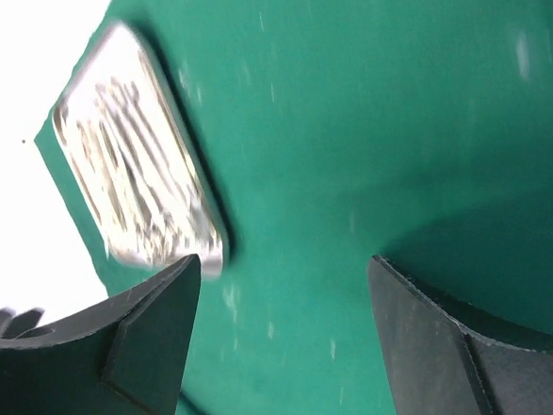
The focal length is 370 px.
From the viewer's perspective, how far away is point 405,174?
0.421ft

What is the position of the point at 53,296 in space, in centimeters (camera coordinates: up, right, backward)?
(-17.8, -44.5, -74.1)

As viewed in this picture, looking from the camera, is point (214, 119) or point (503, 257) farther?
point (214, 119)

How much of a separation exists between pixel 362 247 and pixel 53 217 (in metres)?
0.666

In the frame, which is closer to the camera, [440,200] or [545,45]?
[545,45]

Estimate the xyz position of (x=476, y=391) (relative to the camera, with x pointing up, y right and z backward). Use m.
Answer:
(-0.032, 0.035, -0.063)

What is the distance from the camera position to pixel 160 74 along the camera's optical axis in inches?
8.48

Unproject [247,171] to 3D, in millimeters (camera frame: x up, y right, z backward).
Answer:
(19, -15, -194)

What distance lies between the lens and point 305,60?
141 mm

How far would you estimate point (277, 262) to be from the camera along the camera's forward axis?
0.205m

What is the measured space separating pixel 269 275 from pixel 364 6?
147mm

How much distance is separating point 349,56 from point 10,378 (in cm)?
12.4

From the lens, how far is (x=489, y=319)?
0.080 meters

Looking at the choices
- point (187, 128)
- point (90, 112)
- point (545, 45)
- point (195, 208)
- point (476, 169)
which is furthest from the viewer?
point (90, 112)

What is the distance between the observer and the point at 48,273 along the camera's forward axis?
2.419 feet

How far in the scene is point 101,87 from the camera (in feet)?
0.938

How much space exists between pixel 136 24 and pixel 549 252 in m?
0.230

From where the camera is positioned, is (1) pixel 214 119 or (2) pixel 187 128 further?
(2) pixel 187 128

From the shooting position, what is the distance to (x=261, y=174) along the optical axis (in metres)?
0.186

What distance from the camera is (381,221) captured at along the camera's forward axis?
0.471 feet

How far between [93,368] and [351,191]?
109 millimetres

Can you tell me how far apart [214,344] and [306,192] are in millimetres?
214

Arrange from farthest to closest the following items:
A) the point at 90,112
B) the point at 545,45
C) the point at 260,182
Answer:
the point at 90,112
the point at 260,182
the point at 545,45
